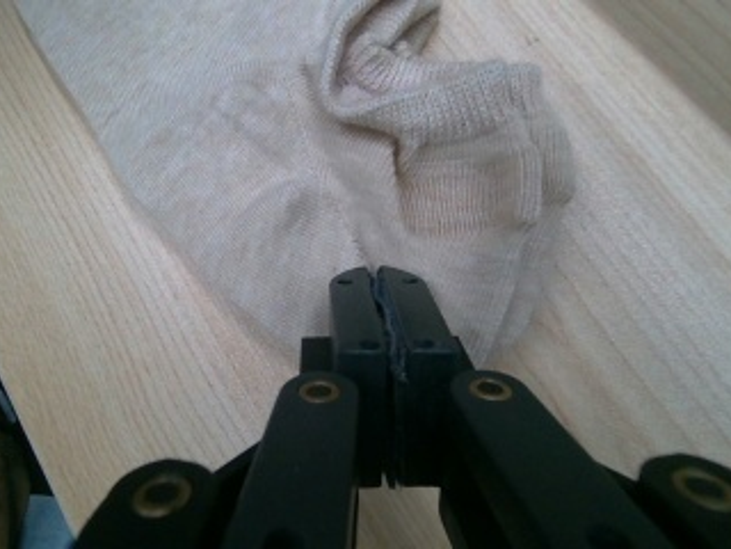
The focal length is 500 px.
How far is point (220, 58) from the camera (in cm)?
13.4
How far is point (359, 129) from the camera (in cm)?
12.3
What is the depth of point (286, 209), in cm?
12.3
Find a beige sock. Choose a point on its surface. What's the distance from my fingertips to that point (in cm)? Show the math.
Where the fingertips would meet: pixel (369, 303), depth ≈ 11.2 cm
Beige sock: pixel (318, 154), depth ≈ 12.4 cm
Ahead = object depth − fingertip depth = 12.4 − 11.2 = 1.2 cm
Right of the fingertips ≈ -1.2 cm
Down from the fingertips ≈ -3.6 cm
Total distance = √(ahead² + right² + down²) = √(1.2² + (-1.2)² + (-3.6)²) = 4.0 cm
